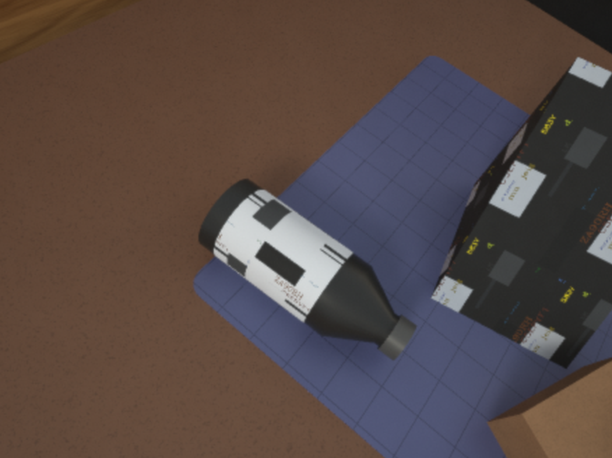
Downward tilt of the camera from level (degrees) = 61
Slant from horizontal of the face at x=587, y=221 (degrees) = 50
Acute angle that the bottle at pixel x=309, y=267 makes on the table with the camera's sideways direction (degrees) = 36
